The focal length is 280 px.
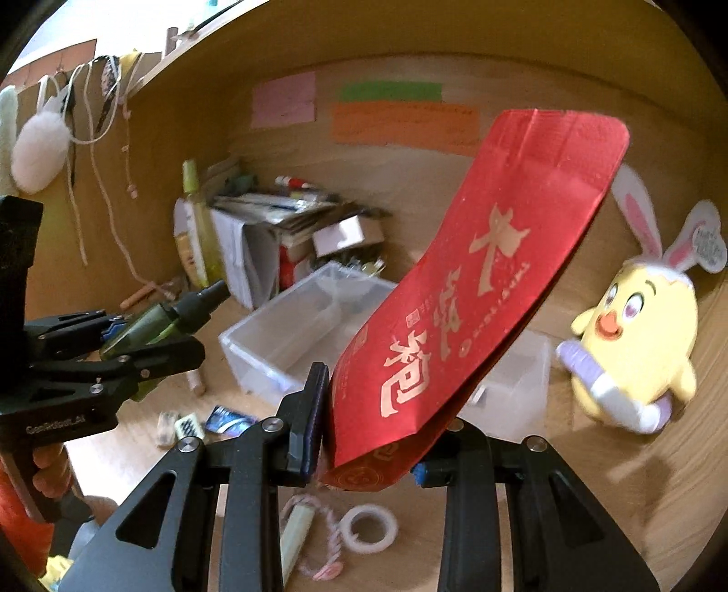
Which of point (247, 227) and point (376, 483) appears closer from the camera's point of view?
point (376, 483)

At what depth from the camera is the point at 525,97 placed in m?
0.212

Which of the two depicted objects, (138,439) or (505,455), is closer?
(505,455)

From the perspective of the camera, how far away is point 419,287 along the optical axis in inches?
3.29

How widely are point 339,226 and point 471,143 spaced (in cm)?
19.9

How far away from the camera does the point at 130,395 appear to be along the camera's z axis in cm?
9.8

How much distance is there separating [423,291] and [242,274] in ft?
1.057

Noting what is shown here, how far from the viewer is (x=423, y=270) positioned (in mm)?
86

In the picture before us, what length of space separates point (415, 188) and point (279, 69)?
31.1 cm

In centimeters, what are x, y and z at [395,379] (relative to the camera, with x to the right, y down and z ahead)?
(0.9, 2.1, 7.2)

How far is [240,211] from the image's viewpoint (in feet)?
1.131

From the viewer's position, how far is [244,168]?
0.476 metres

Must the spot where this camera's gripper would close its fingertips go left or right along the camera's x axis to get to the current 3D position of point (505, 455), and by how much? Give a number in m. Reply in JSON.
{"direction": "right", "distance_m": 0.043}

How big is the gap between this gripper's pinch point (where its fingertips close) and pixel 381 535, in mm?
140

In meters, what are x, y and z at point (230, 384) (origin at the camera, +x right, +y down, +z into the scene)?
(-0.141, 0.090, 0.274)

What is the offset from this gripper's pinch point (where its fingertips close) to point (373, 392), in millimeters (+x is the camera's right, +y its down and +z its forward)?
(3, -11, -53)

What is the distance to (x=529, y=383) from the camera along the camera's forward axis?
0.739 ft

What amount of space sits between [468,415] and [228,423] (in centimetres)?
23.0

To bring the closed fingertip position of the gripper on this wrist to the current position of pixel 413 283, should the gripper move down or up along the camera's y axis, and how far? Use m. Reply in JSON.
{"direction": "up", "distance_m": 0.042}

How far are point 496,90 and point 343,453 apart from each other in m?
0.364

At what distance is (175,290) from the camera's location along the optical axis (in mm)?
422

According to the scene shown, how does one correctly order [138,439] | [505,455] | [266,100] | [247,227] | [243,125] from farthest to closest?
[243,125]
[266,100]
[247,227]
[138,439]
[505,455]

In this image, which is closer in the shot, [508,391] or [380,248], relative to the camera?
[508,391]

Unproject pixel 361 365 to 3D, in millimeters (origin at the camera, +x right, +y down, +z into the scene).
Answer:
(1, 21, 90)

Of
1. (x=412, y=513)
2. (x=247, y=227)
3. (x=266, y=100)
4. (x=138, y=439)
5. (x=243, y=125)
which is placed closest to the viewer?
(x=412, y=513)

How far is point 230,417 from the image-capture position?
232mm

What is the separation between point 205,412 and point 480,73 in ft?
1.583
